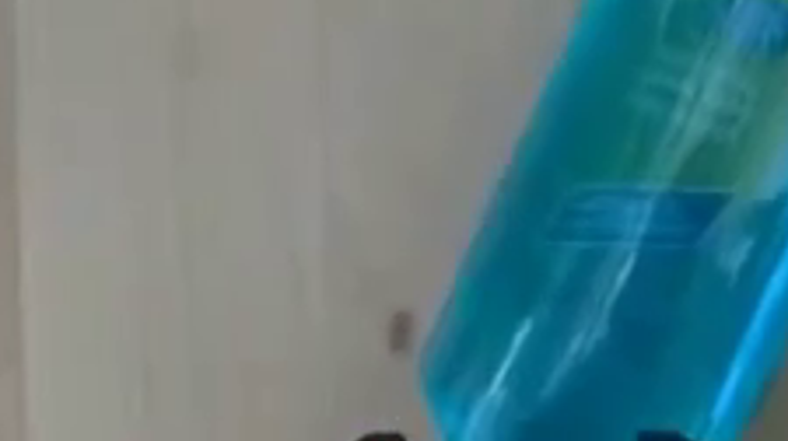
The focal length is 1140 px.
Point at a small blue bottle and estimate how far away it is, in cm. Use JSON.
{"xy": [684, 159], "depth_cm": 11.2}
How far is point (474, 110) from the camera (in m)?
0.140
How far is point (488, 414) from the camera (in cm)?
11.7
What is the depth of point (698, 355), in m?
0.113
